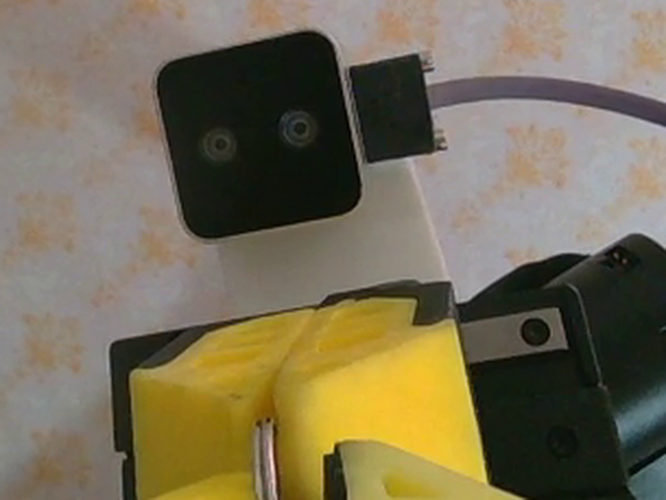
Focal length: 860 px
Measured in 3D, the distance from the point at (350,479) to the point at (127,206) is fifty-nine centimetres.
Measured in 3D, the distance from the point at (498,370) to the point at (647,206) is fifty-two centimetres.
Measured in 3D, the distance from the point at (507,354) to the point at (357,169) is five centimetres.
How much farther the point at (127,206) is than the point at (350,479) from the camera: fifty-six centimetres.
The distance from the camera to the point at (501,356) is nineteen centimetres.
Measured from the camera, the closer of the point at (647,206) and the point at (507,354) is the point at (507,354).
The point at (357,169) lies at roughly nineteen centimetres from the camera.
